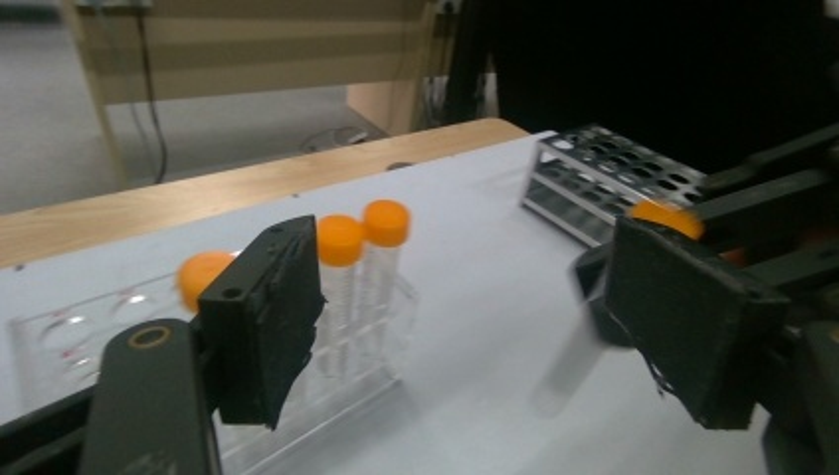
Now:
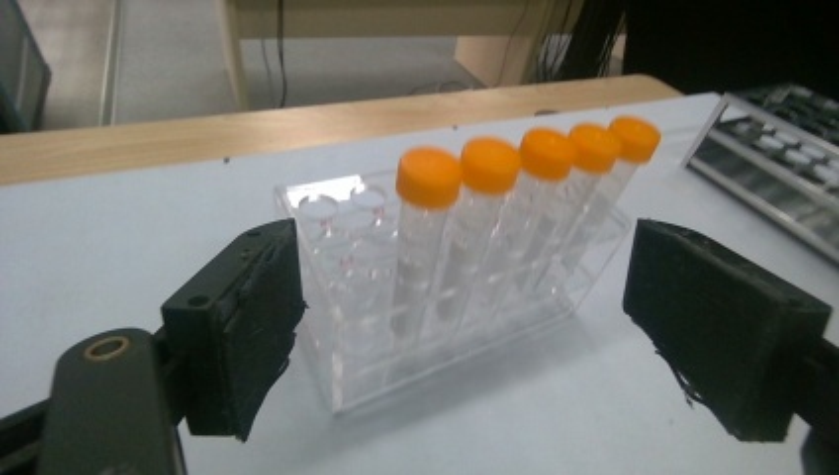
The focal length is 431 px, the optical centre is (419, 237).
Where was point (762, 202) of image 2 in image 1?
[585, 236]
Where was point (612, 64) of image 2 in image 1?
[488, 100]
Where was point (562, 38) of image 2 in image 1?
[442, 79]
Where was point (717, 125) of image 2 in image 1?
[539, 167]
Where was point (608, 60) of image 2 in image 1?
[483, 97]
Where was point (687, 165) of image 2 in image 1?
[522, 204]
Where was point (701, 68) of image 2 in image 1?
[560, 100]
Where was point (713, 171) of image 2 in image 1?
[542, 209]
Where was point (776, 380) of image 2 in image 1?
on the gripper
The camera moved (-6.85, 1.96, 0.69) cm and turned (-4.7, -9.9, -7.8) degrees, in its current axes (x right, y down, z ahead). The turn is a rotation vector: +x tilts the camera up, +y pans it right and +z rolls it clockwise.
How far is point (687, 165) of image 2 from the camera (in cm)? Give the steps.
Match in image 1: (522, 204)
Lens distortion: small
With the camera's turn undone = (522, 204) rotated by (4.7, 9.9, 7.8) degrees = (612, 186)
Shift in x = 612 - 687 = -75 px
Pixels from centre = 612 - 419 = 193 px
Depth = (focal length × move right - pixels from centre × move ahead) / shift = (431 × (-6.85) - 193 × 0.69) / (-75) = (-2952.35 - 133.17) / (-75) = -3085.52 / (-75) = 41.1 cm
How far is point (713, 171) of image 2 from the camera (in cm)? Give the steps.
Match in image 1: (542, 209)
Lens distortion: small
With the camera's turn undone = (542, 209) rotated by (4.7, 9.9, 7.8) degrees = (634, 194)
Shift in x = 634 - 713 = -79 px
Pixels from centre = 634 - 419 = 215 px
Depth = (focal length × move right - pixels from centre × move ahead) / shift = (431 × (-6.85) - 215 × 0.69) / (-79) = (-2952.35 - 148.35) / (-79) = -3100.7 / (-79) = 39.2 cm
